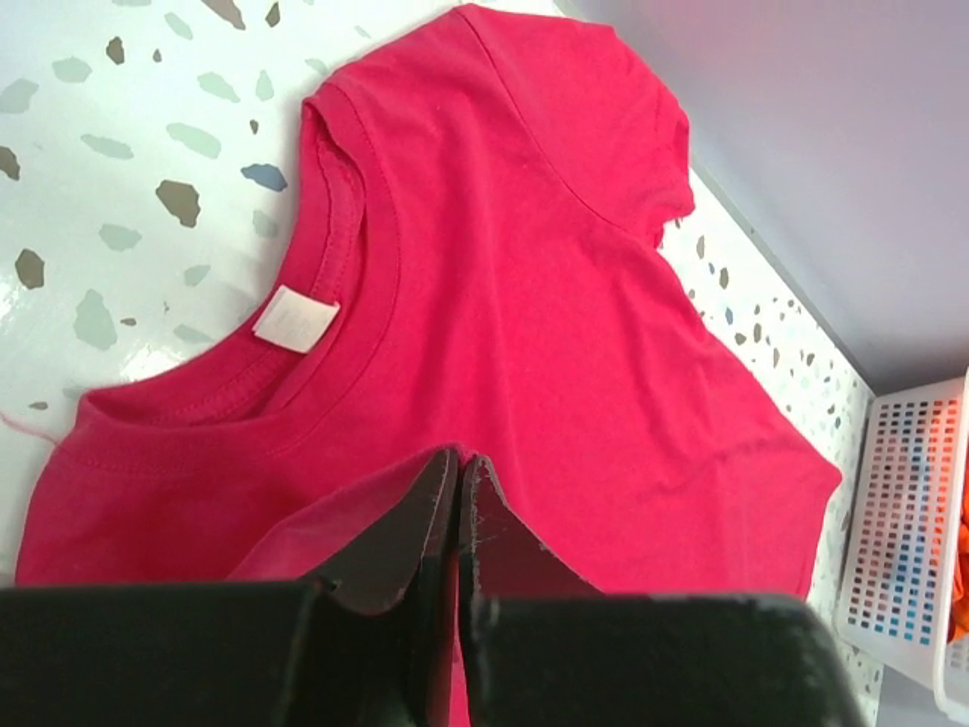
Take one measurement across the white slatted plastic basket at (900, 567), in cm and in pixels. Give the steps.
Physical size ≈ 29.0 cm
Edge pixels: (902, 393), (902, 673)
Size in pixels = 673 - 393 = 280 px
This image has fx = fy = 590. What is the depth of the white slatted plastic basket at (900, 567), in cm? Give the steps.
Depth = focal length × physical size / size in pixels = 590 × 29.0 / 280 = 61.1 cm
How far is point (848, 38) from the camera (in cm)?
36.8
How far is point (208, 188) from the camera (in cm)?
24.6
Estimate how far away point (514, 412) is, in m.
0.34
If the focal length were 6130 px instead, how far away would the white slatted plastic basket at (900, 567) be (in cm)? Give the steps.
Depth = focal length × physical size / size in pixels = 6130 × 29.0 / 280 = 634.9 cm
